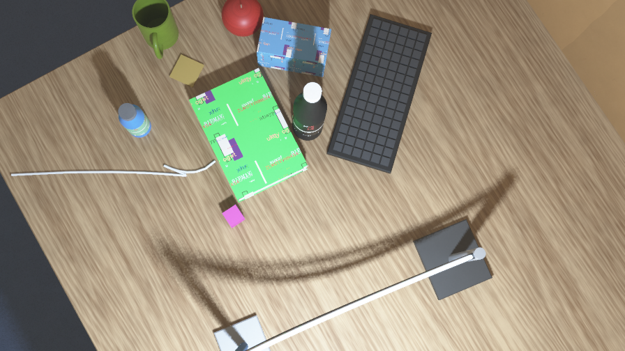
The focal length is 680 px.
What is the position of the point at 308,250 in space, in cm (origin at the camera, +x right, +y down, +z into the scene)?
(-0.7, 14.3, 129.6)

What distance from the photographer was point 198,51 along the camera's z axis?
1355 millimetres

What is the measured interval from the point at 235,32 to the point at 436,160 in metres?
0.464

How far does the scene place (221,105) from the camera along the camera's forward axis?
1.301m

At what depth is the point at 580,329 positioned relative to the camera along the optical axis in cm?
129.2

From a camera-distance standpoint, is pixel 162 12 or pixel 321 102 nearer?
pixel 321 102

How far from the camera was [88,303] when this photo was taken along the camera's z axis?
49.66 inches

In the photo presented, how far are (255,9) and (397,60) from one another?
0.296m

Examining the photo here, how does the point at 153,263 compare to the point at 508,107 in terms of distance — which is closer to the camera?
the point at 153,263

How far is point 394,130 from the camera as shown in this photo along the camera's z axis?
1.327 m

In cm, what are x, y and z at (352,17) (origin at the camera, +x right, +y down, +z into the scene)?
(8.1, -32.2, 138.2)

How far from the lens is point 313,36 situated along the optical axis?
128.6cm

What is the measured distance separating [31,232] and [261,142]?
1.254 meters

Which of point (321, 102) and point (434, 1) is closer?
point (321, 102)

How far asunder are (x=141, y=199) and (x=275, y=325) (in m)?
0.348

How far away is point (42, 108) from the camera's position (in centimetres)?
132.2

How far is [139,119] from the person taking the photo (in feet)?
4.066
